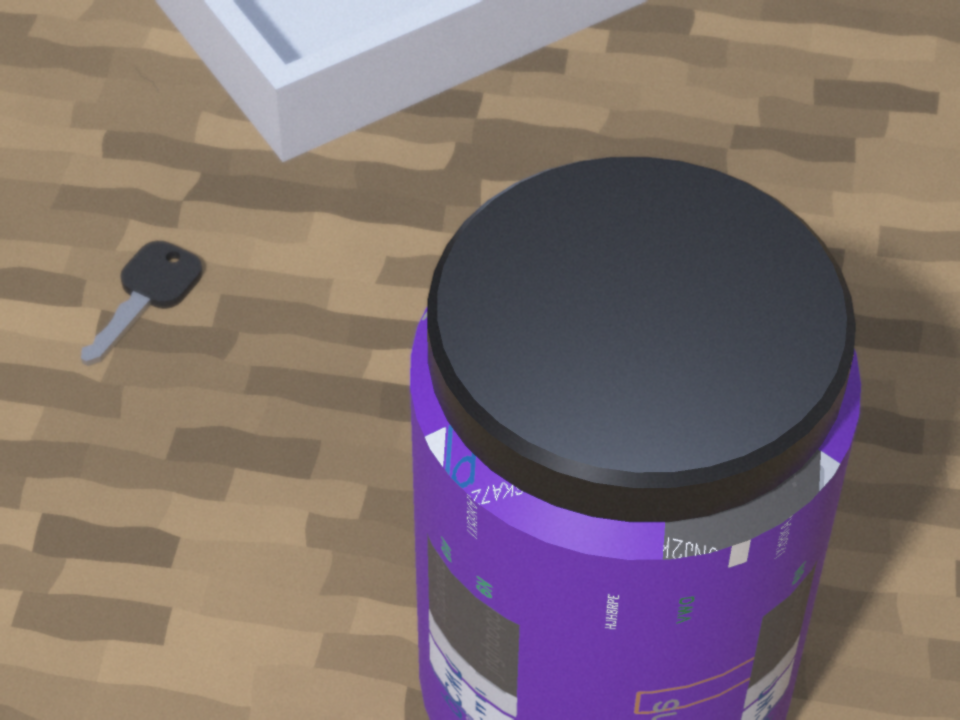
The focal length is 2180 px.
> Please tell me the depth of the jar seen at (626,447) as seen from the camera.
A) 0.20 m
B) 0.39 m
B
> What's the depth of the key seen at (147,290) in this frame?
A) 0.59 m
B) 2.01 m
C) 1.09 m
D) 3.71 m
A
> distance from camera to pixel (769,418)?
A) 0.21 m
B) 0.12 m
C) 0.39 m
C
